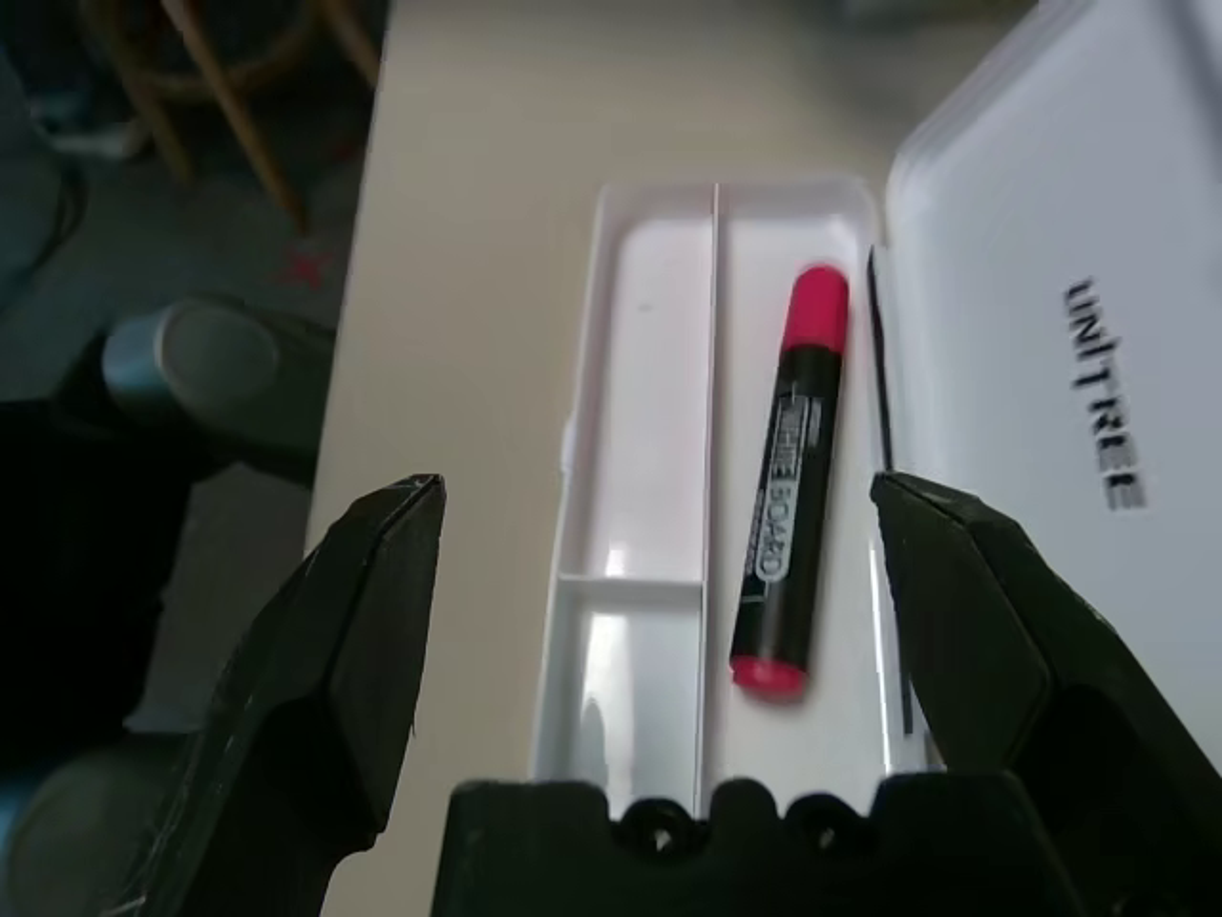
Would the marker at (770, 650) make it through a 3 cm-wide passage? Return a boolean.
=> True
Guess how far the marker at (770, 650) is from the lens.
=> I'd estimate 6.5 in.
